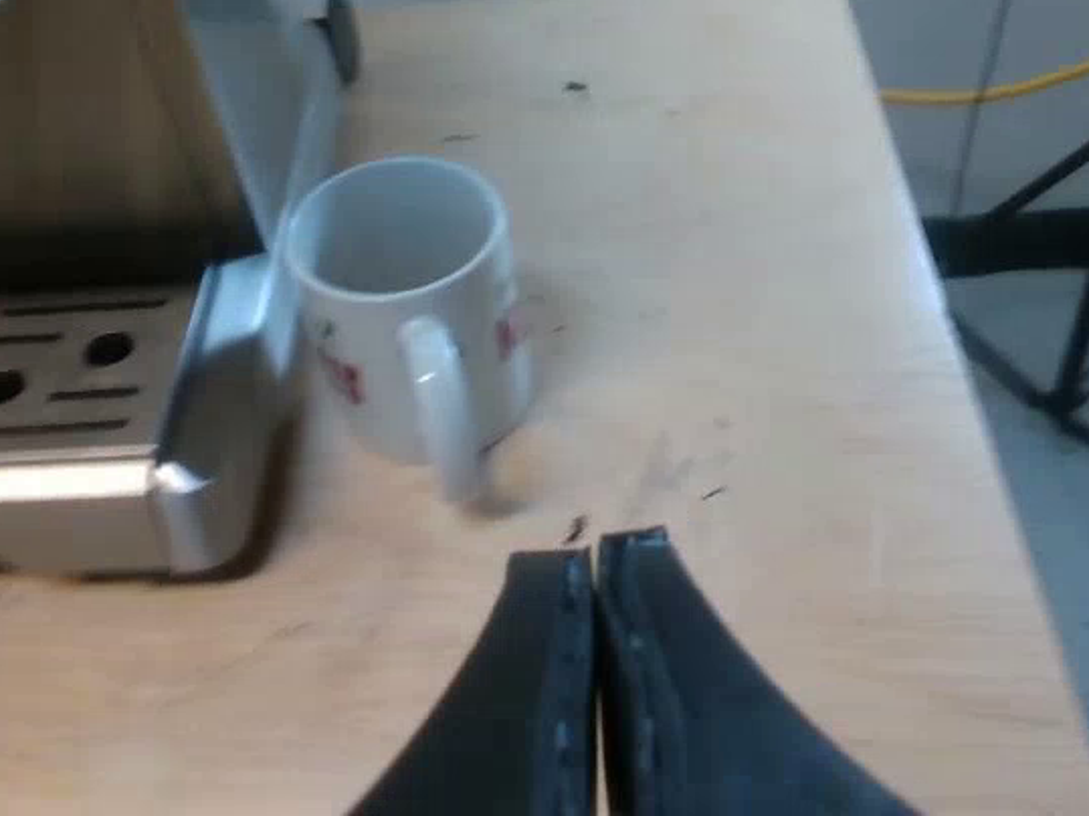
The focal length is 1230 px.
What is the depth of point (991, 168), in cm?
146.3
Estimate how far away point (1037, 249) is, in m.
1.616
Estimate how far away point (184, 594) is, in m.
0.463
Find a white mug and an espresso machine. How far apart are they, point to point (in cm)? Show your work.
White mug: pixel (399, 251), depth ≈ 50.4 cm
Espresso machine: pixel (124, 120), depth ≈ 47.1 cm
Gap across the image ≈ 10.9 cm
Depth gap = 50.4 − 47.1 = 3.3 cm
Distance = √(gap across the image² + depth gap²) = √(10.9² + 3.3²) = 11.4 cm
